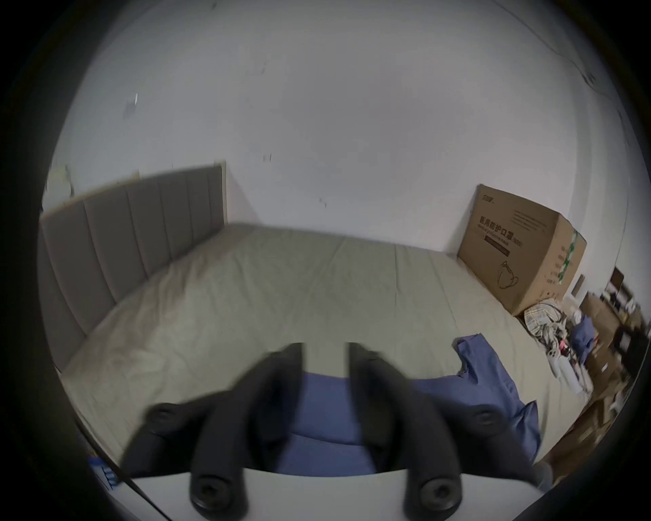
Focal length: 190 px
Please tell me the depth of the spot at 192,304 as seen from the camera.

approximately 44.2 centimeters

If I'm looking through this camera, how far away is the spot at 426,225?

approximately 102.8 centimeters

Check if the spot at 274,249 is closer to camera than the spot at 325,328.

no

For the spot at 213,313 and the spot at 365,97, which is farther from the camera?

the spot at 365,97

The spot at 199,299 closer than 20 centimeters to the lens?

no

